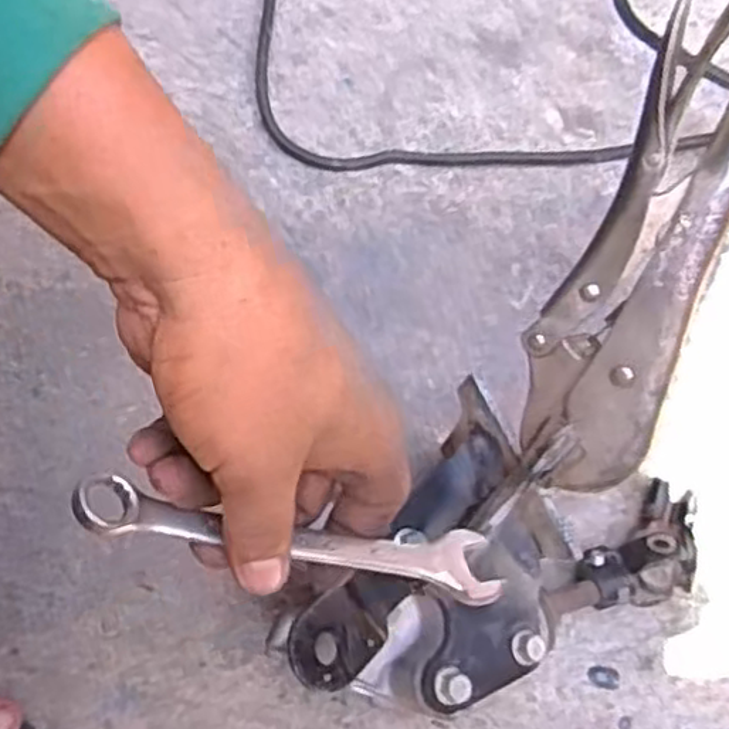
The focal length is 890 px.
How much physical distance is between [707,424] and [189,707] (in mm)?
389

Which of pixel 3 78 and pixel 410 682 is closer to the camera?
pixel 3 78

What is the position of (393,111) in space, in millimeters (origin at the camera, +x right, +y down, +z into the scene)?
(17, -181, 663)

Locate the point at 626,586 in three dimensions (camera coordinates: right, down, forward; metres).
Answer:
(0.155, 0.137, 0.577)

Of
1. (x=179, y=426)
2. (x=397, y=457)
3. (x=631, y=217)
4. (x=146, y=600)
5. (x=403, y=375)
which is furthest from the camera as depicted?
(x=403, y=375)

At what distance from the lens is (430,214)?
0.650 m

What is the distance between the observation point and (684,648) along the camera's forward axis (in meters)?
0.611

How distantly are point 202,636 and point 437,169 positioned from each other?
1.180 ft

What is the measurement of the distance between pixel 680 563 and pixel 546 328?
0.256 meters

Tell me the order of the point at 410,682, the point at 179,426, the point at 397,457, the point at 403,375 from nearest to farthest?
the point at 179,426 < the point at 397,457 < the point at 410,682 < the point at 403,375

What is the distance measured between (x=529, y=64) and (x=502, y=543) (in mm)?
366

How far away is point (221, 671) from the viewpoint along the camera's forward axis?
0.551 m

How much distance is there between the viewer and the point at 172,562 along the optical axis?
21.97 inches

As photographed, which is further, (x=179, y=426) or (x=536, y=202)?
(x=536, y=202)

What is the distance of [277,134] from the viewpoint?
64.2cm

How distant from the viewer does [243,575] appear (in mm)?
294

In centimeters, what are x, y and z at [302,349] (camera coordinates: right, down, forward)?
(-1.8, -0.4, 25.7)

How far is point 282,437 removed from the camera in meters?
0.262

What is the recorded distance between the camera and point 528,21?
0.698 meters

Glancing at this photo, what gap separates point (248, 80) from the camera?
650 millimetres

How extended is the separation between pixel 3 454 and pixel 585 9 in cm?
53.1

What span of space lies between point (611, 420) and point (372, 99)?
1.155 ft

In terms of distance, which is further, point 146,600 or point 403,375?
point 403,375
